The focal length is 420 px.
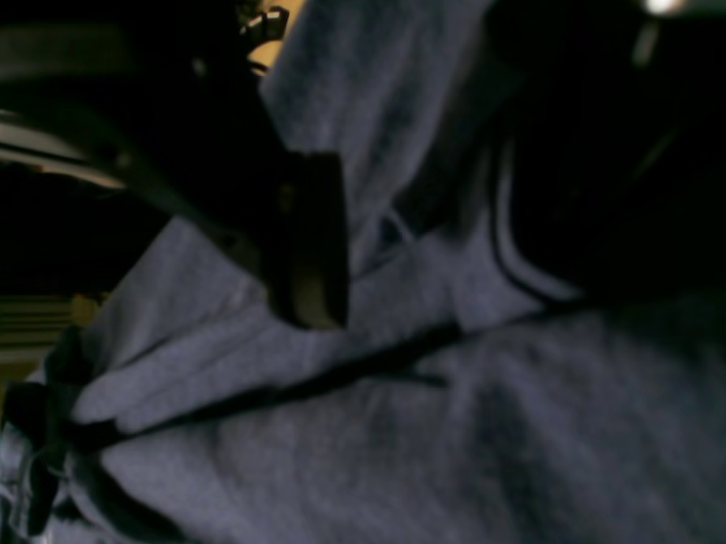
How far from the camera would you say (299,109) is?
143 millimetres

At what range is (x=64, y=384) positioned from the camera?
37.4cm

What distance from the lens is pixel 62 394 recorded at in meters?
0.373

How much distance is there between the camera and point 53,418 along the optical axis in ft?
1.225

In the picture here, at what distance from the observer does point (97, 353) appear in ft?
1.197

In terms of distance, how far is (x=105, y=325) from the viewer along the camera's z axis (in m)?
0.353

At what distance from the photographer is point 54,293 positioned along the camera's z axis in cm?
96.9

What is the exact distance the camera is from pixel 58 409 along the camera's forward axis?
0.376 m

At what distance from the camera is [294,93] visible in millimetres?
143
